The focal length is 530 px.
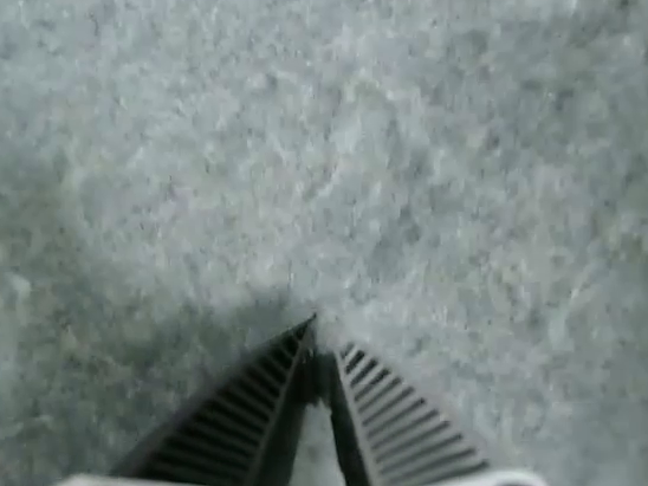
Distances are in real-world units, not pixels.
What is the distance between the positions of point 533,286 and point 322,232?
5.7 centimetres

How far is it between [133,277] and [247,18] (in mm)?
82

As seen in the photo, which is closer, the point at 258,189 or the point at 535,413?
the point at 535,413

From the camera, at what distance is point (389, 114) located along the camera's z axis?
147 millimetres

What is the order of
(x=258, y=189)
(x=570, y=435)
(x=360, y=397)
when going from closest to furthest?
(x=360, y=397), (x=570, y=435), (x=258, y=189)

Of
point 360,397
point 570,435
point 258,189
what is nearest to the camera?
point 360,397

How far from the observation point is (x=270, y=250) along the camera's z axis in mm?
147

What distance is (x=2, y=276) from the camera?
15.9 cm

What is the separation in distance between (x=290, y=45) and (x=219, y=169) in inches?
1.63

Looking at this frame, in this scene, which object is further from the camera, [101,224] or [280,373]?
[101,224]

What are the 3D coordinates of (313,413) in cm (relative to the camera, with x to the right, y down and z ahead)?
(-0.3, 4.4, 13.7)

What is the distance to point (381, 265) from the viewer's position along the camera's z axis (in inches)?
5.55

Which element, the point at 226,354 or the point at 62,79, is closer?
the point at 226,354

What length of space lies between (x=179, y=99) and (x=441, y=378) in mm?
108

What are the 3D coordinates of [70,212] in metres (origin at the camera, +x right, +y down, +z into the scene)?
(-0.074, -0.009, 0.159)

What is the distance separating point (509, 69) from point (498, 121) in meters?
0.015

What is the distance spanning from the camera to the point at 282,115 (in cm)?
15.2

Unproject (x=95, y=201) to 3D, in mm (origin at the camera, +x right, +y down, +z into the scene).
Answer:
(-66, -12, 158)

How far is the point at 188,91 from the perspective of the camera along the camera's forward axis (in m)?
0.159

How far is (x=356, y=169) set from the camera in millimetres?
146

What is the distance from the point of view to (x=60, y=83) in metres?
0.167

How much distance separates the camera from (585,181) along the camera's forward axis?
5.32 inches

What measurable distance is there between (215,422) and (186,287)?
0.060m
